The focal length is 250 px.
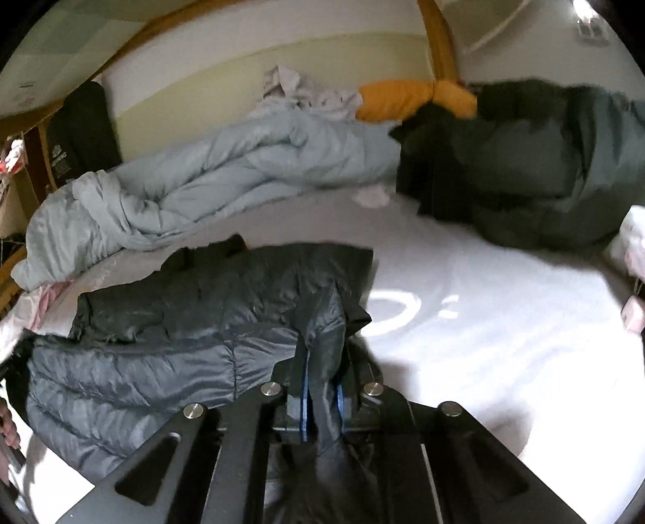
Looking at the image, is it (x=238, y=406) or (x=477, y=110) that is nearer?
(x=238, y=406)

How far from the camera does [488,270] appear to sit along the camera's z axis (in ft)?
0.863

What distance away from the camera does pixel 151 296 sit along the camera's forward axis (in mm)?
310

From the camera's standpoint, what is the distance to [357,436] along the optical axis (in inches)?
2.48

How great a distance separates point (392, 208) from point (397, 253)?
17.6 cm

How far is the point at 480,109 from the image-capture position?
49.2cm

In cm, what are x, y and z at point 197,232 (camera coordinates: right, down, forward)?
(-32.2, -7.8, 59.7)

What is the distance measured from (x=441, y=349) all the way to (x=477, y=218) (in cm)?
20.8

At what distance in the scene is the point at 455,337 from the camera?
0.200 m

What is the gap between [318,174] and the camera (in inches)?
24.31

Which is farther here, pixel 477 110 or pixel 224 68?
pixel 224 68

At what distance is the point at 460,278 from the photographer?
0.263 m

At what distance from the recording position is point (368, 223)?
448mm

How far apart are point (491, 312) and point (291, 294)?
205 millimetres

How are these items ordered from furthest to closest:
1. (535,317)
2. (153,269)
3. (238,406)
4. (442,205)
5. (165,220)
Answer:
(165,220), (153,269), (442,205), (535,317), (238,406)

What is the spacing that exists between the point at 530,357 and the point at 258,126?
693 mm

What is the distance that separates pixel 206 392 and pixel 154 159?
86.9 cm

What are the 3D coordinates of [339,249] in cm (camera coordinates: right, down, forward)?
(1.9, -1.5, 28.8)

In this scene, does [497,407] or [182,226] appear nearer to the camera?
[497,407]

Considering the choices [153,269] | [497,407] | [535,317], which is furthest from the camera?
[153,269]

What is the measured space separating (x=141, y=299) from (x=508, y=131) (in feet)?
1.778

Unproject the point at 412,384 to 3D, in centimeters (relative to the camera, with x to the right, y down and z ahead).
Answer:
(7.2, 9.6, 17.5)

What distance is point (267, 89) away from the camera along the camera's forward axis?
72.6cm
